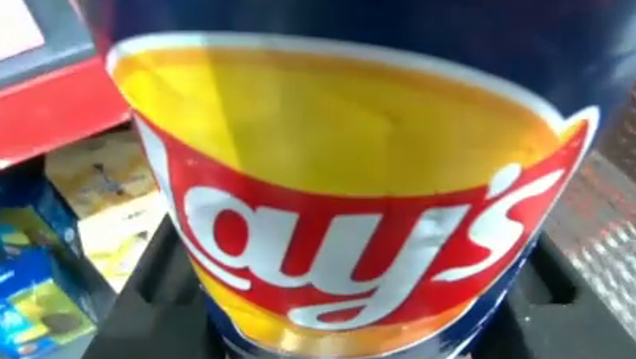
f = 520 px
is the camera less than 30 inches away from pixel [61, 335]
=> Yep
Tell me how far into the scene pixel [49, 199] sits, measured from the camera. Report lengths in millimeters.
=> 598 millimeters
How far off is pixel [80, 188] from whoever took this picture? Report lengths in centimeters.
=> 61.4 centimeters
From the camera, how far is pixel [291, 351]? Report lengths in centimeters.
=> 7.2 centimeters
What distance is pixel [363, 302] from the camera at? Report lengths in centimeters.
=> 6.1 centimeters
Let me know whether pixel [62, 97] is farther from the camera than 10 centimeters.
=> Yep
